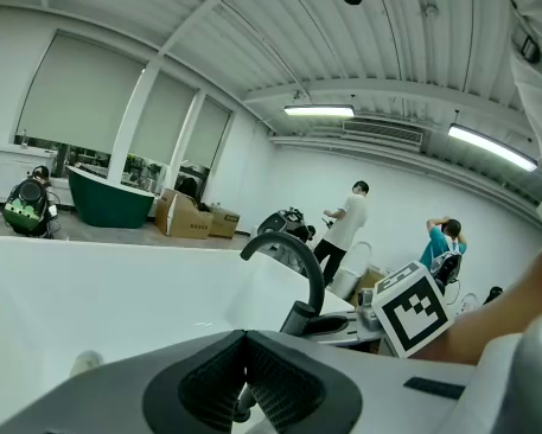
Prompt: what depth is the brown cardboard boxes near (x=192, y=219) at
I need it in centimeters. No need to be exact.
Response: 258 centimeters

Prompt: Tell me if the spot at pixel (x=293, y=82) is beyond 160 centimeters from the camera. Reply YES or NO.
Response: YES

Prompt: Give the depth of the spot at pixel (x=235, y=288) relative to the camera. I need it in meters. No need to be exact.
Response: 1.06 meters

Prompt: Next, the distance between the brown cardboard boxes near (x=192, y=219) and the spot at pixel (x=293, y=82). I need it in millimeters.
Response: 2631 millimeters

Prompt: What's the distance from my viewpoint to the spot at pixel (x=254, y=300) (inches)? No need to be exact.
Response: 44 inches

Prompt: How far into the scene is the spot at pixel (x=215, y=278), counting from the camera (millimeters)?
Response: 923 millimeters

